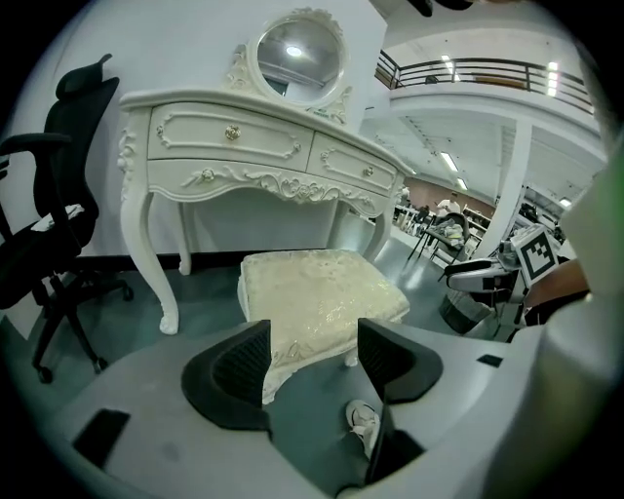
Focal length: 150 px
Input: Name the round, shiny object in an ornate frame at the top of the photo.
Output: A mirror
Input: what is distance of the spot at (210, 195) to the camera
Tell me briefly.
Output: The camera is 28.6 centimeters from the spot at (210, 195).
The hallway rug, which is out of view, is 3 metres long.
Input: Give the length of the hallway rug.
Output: 3 metres
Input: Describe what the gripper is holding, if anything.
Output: The gripper isn't holding anything; its jaws are open.
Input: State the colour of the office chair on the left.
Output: Black
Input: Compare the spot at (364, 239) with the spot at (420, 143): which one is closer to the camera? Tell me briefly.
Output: Looks like the spot at (364, 239).
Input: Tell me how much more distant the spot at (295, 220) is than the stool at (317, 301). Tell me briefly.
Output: Something like 67.7 centimeters.
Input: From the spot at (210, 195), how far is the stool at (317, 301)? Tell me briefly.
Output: ~32.9 centimeters
